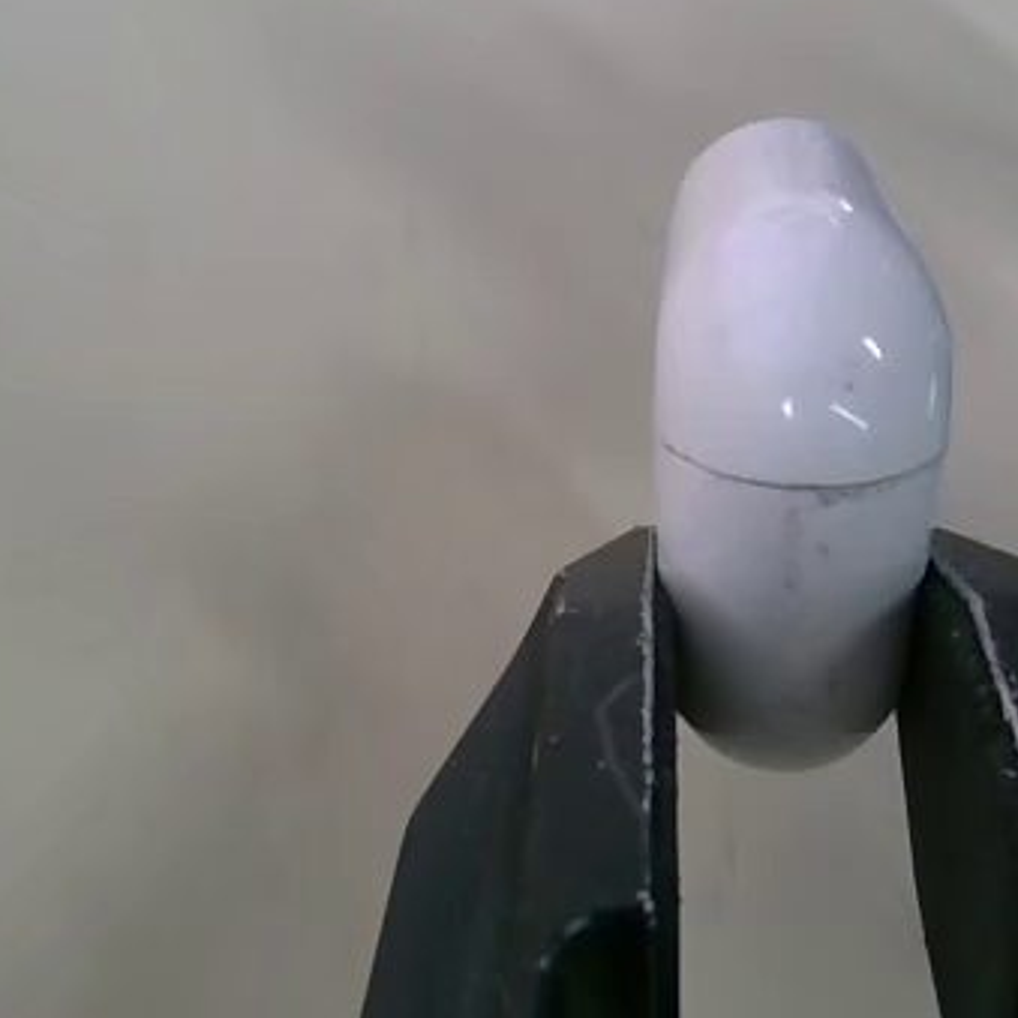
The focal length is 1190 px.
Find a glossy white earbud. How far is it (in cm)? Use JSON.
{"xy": [800, 403], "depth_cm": 7.1}
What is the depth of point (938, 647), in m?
0.08
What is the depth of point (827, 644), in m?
0.08
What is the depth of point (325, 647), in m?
0.11
